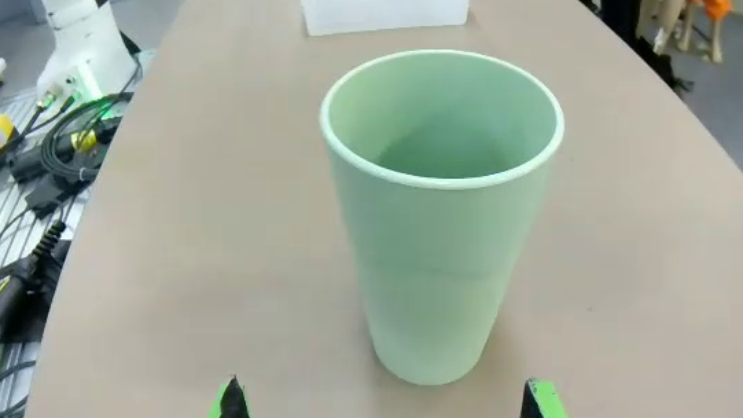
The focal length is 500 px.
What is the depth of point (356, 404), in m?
0.263
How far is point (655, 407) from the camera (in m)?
0.247
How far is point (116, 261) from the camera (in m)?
0.338
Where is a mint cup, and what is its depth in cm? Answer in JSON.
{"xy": [445, 138], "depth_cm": 22.4}
